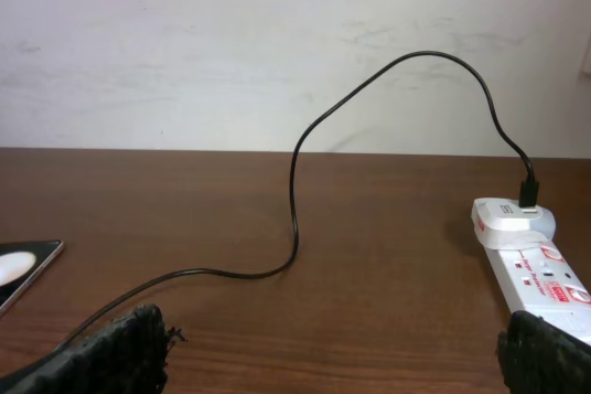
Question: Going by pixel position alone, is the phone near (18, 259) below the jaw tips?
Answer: No.

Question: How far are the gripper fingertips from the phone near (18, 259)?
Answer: The Euclidean distance from the gripper fingertips to the phone near (18, 259) is 17.1 inches.

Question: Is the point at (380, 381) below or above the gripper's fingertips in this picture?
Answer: In the picture, the point at (380, 381) is below the gripper's fingertips.

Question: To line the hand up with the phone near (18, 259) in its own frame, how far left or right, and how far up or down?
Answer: The alignment correction needed for the phone near (18, 259) in the gripper frame is 13.2 inches to the left and 5.7 inches down.

